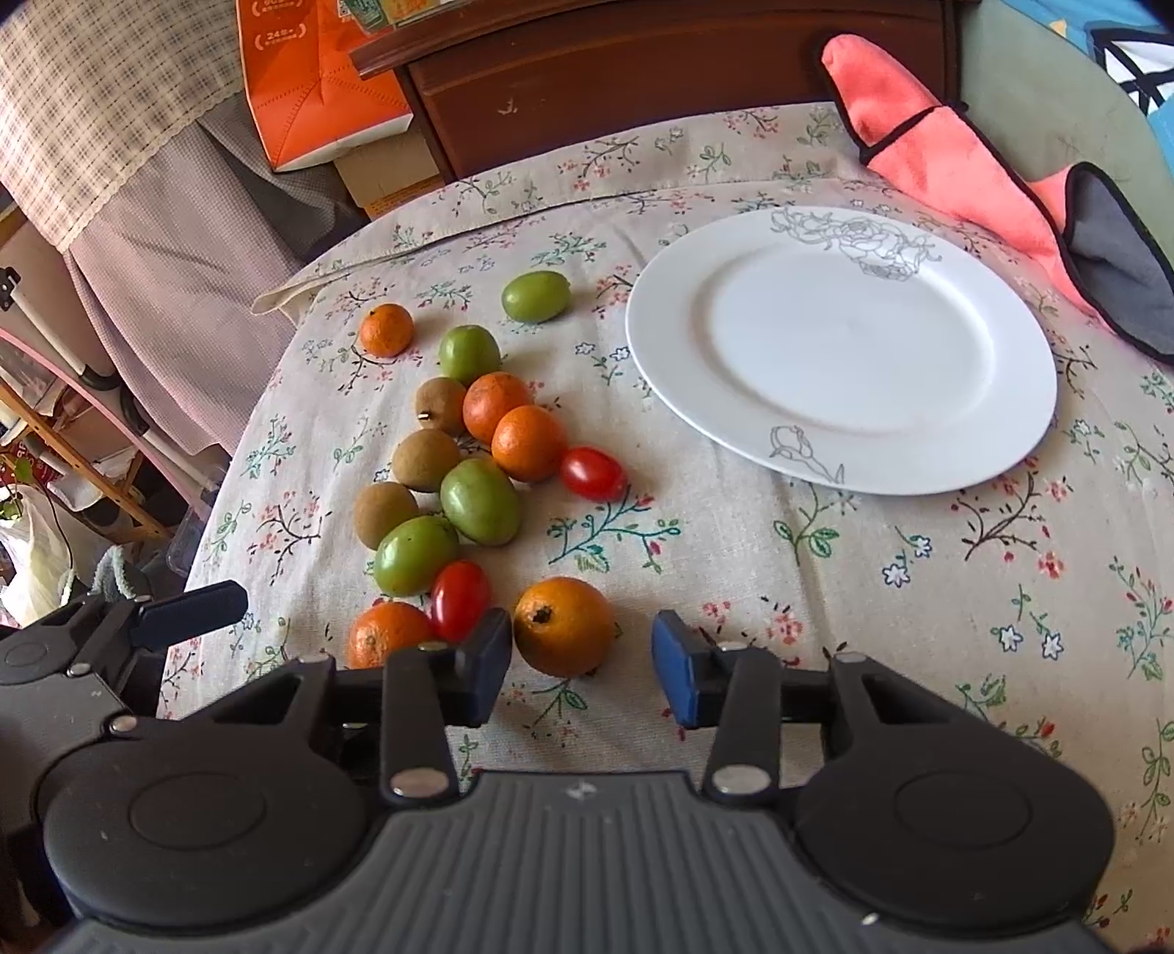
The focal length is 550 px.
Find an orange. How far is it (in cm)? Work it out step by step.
Location: (527, 439)
Endpoints: (515, 478), (543, 409)
Apparent size = √((543 - 515)² + (478 - 409)²) = 74 px
Real size ≈ 2.9 cm
Distance = focal length × real size / apparent size = 550 × 2.9 / 74 = 21.6 cm
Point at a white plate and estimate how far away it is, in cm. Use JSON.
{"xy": [845, 349], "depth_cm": 22.0}
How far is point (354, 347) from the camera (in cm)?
33.6
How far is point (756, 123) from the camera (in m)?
0.33
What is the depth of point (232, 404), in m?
0.58
